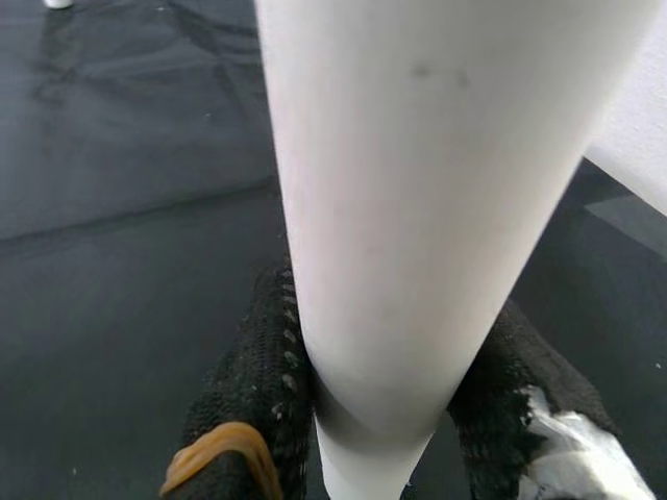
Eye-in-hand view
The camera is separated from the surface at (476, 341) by 61 millimeters.
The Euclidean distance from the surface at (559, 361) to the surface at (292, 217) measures 46 millimeters.
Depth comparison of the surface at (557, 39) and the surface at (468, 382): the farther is the surface at (468, 382).
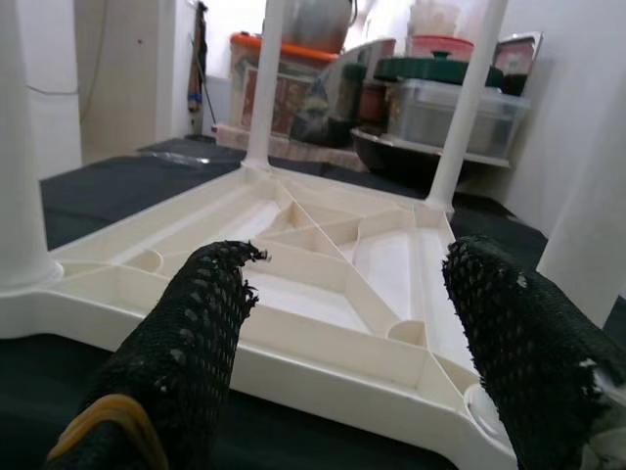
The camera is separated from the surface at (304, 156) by 1257 millimeters.
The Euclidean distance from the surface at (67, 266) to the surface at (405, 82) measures 805 millimeters.
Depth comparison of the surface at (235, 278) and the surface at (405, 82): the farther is the surface at (405, 82).
